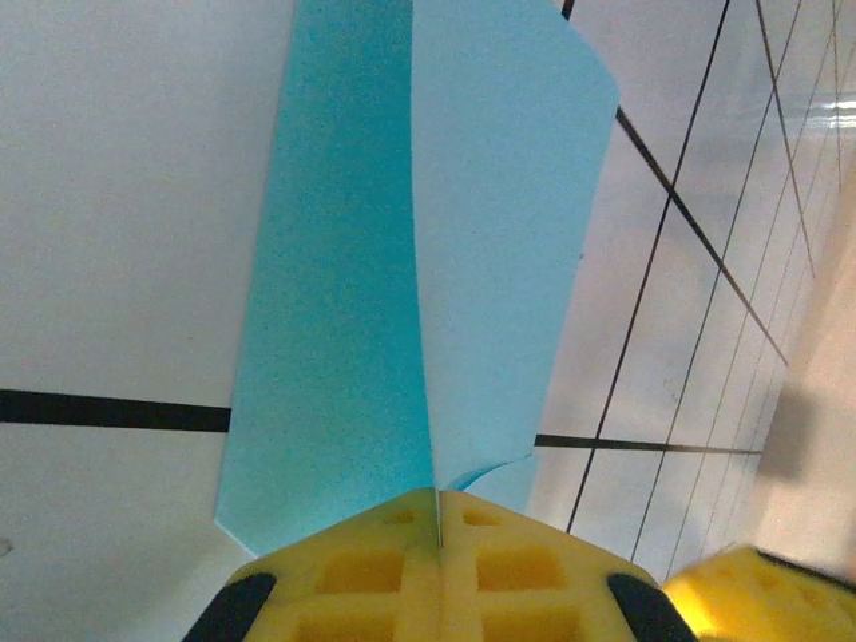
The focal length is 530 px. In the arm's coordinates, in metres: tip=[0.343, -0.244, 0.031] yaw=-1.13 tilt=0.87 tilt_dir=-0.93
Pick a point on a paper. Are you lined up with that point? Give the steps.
Paper: pixel (471, 139)
Going straight down, the gripper lands at: (355, 473)
Gap right in the picture ≈ 0.033 m
Gap up in the picture ≈ 0.064 m
Picture right, in the arm's axes = (cos(yaw), sin(yaw)) = (cos(-1.13), sin(-1.13)) = (0.427, -0.904)
Picture up, in the arm's axes = (-sin(yaw), cos(yaw)) = (0.904, 0.427)
Move = gap right × picture right + gap up × picture up = 0.033 × (0.427, -0.904) + 0.064 × (0.904, 0.427) = (0.072, -0.003) m
New position = tip + move = (0.343, -0.244) + (0.072, -0.003) = (0.415, -0.247) m
Distance to move = √(0.072² + (-0.003)²) = 0.072 m
Lined up (within 0.02 m)? 0.072 ≥ 0.02, so no
